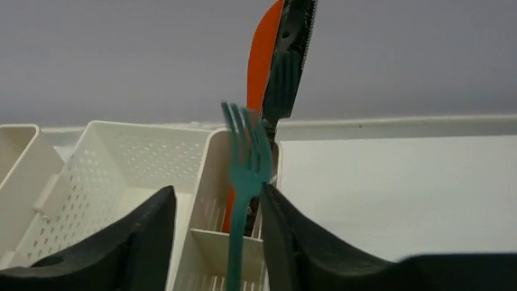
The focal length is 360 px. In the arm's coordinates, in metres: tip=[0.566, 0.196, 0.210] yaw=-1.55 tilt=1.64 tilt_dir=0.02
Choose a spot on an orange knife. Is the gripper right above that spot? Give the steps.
Orange knife: pixel (263, 55)
Where the gripper would land: (230, 254)
Offset right in the picture ≈ 0.025 m
Offset up in the picture ≈ 0.077 m
Picture right, in the arm's axes = (cos(yaw), sin(yaw)) = (cos(-1.55), sin(-1.55)) = (0.021, -1.000)
Picture up, in the arm's axes = (-sin(yaw), cos(yaw)) = (1.000, 0.021)
Move = offset right * picture right + offset up * picture up = 0.025 * (0.021, -1.000) + 0.077 * (1.000, 0.021) = (0.078, -0.023) m
Goal = tip + move = (0.566, 0.196) + (0.078, -0.023) = (0.644, 0.173) m
Length of the move = sqrt(0.078^2 + (-0.023)^2) = 0.081 m
Lined up (within 0.02 m)? 0.081 >= 0.02, so no
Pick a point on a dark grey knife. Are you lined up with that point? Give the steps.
Dark grey knife: pixel (296, 19)
Where the gripper would land: (230, 254)
Offset right in the picture ≈ 0.042 m
Offset up in the picture ≈ 0.075 m
Picture right, in the arm's axes = (cos(yaw), sin(yaw)) = (cos(-1.55), sin(-1.55)) = (0.021, -1.000)
Picture up, in the arm's axes = (-sin(yaw), cos(yaw)) = (1.000, 0.021)
Move = offset right * picture right + offset up * picture up = 0.042 * (0.021, -1.000) + 0.075 * (1.000, 0.021) = (0.076, -0.040) m
Goal = tip + move = (0.566, 0.196) + (0.076, -0.040) = (0.642, 0.156) m
Length of the move = sqrt(0.076^2 + (-0.040)^2) = 0.086 m
Lined up (within 0.02 m)? 0.086 >= 0.02, so no
